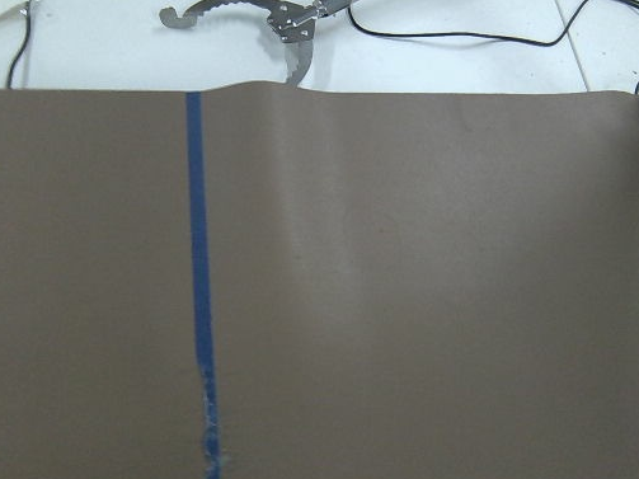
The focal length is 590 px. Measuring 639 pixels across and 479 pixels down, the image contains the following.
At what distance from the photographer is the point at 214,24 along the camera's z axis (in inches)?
23.85

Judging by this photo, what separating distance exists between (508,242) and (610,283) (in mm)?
77

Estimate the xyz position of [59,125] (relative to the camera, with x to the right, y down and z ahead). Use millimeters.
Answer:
(-174, -76, 407)

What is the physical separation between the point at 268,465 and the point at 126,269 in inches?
5.71

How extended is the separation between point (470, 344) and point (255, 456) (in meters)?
0.148

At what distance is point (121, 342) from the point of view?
0.349 meters

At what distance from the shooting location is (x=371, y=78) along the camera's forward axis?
23.44 inches

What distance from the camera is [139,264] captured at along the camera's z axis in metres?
0.371

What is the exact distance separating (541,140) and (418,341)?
0.196 meters

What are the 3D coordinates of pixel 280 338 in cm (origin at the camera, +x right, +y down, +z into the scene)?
(-2.4, 6.0, 36.1)

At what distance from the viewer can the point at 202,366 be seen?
0.348 meters

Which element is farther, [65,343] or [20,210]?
[20,210]

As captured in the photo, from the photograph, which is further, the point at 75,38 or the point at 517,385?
the point at 75,38

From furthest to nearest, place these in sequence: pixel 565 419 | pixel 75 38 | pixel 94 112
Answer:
pixel 75 38 > pixel 94 112 > pixel 565 419

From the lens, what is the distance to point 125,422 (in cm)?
33.1

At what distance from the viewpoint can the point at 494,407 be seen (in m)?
0.356

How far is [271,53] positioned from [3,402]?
0.403 meters

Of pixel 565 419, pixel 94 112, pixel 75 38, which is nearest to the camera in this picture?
pixel 565 419

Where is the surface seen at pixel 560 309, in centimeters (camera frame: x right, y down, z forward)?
(16.3, 4.7, 39.0)

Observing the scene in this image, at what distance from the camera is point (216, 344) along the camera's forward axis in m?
0.355

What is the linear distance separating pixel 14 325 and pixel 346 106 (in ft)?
0.861

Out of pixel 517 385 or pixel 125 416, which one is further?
pixel 517 385

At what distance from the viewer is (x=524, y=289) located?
0.394 meters
